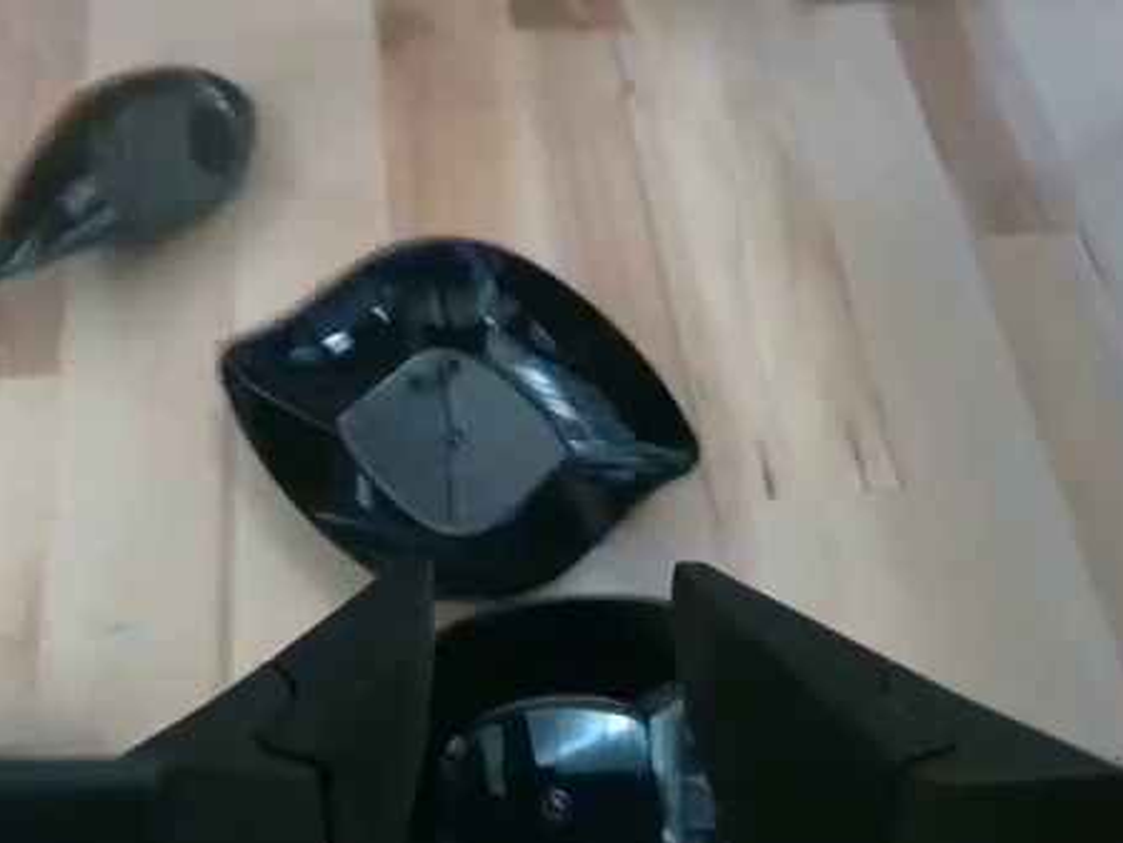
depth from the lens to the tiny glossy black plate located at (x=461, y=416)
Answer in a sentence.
Seen from the camera, the tiny glossy black plate located at (x=461, y=416) lies at a depth of 18.9 centimetres.
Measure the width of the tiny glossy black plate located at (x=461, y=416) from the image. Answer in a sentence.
Measured across, the tiny glossy black plate located at (x=461, y=416) comes to 8.5 centimetres.
